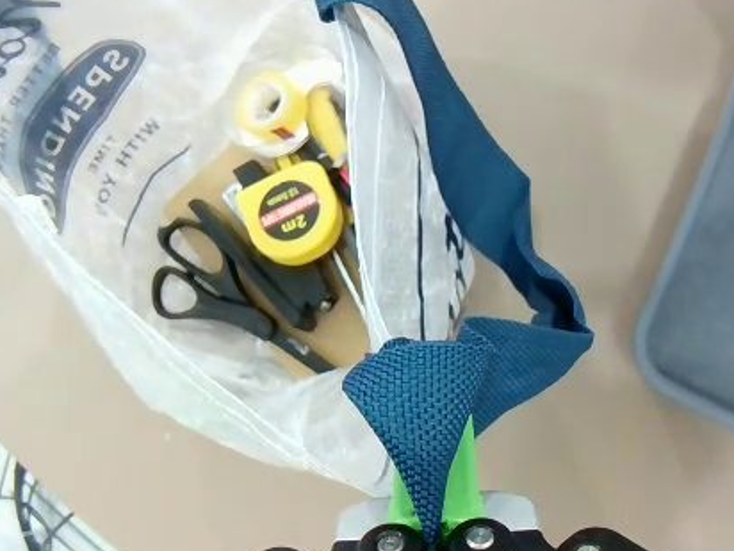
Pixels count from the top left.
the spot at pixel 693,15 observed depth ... 15.6 inches
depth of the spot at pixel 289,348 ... 16.6 inches
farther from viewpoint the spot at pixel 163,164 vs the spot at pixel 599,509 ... the spot at pixel 163,164
